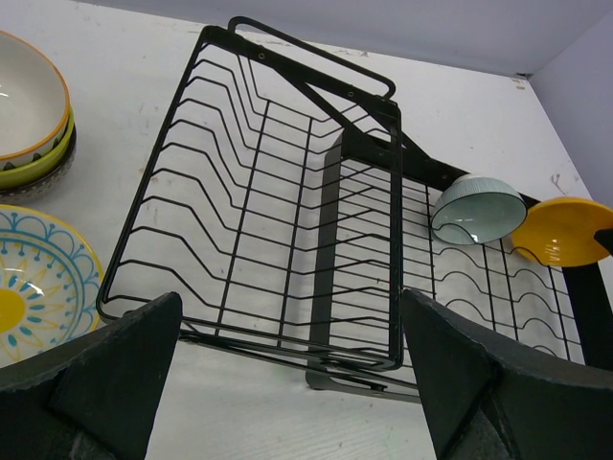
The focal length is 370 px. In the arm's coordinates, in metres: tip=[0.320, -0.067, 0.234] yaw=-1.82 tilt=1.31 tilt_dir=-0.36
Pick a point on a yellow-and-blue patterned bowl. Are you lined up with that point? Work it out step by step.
Yellow-and-blue patterned bowl: pixel (50, 267)
Spot straight below the gripper: (233, 340)
Error right in the picture ≈ -0.128 m
Error up in the picture ≈ 0.053 m
Picture right, in the arm's axes = (cos(yaw), sin(yaw)) = (cos(-1.82), sin(-1.82)) = (-0.247, -0.969)
Picture up, in the arm's axes = (-sin(yaw), cos(yaw)) = (0.969, -0.247)
Move = error right × picture right + error up × picture up = -0.128 × (-0.247, -0.969) + 0.053 × (0.969, -0.247) = (0.083, 0.111) m
Goal = tip + move = (0.320, -0.067) + (0.083, 0.111) = (0.403, 0.044) m
Length of the move = √(0.083² + 0.111²) = 0.139 m
Lined up (within 0.02 m)? 0.139 ≥ 0.02, so no
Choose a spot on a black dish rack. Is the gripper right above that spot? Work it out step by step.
Black dish rack: pixel (285, 196)
Spot straight below the gripper: (233, 340)
Error right in the picture ≈ 0.068 m
Error up in the picture ≈ 0.187 m
Picture right, in the arm's axes = (cos(yaw), sin(yaw)) = (cos(-1.82), sin(-1.82)) = (-0.247, -0.969)
Picture up, in the arm's axes = (-sin(yaw), cos(yaw)) = (0.969, -0.247)
Move = error right × picture right + error up × picture up = 0.068 × (-0.247, -0.969) + 0.187 × (0.969, -0.247) = (0.164, -0.112) m
Goal = tip + move = (0.320, -0.067) + (0.164, -0.112) = (0.484, -0.179) m
Length of the move = √(0.164² + (-0.112)²) = 0.199 m
Lined up (within 0.02 m)? 0.199 ≥ 0.02, so no
